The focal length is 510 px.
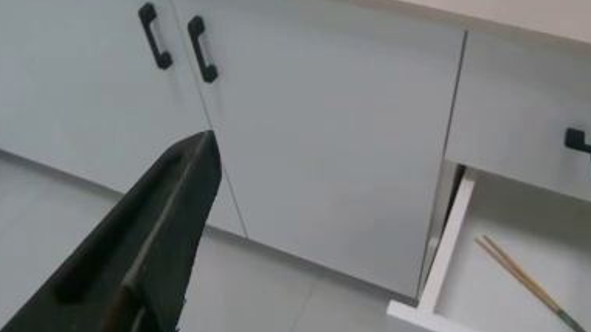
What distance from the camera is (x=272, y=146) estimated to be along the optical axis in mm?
852

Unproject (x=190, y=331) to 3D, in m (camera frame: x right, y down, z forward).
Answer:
(-0.227, 0.359, 1.147)

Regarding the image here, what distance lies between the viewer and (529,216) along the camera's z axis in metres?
0.818

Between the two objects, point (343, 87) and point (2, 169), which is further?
point (2, 169)

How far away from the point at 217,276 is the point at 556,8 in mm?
946

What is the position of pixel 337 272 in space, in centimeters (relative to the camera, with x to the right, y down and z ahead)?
(9.7, 24.8, 119.1)

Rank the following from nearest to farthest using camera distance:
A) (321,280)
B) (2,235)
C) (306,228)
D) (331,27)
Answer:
1. (331,27)
2. (306,228)
3. (321,280)
4. (2,235)

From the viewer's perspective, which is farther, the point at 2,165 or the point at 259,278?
the point at 2,165

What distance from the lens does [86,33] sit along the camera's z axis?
849 mm

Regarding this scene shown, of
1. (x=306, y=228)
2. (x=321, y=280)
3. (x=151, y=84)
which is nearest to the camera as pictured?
(x=151, y=84)

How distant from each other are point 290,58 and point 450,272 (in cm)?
39.8

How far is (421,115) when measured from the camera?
65.1cm

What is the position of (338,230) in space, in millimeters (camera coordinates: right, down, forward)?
(81, 121, 962)

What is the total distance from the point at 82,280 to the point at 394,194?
2.435 feet

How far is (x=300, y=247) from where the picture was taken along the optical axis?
42.45 inches

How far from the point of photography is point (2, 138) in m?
1.332

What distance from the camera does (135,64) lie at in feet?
2.802

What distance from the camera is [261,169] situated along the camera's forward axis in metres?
0.920

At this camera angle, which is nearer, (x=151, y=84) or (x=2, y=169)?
(x=151, y=84)

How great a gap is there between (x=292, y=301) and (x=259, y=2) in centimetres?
73.3

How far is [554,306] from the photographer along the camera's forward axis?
2.332ft

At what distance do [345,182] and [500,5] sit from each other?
1.323ft

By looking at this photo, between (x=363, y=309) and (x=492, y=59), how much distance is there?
0.736 meters
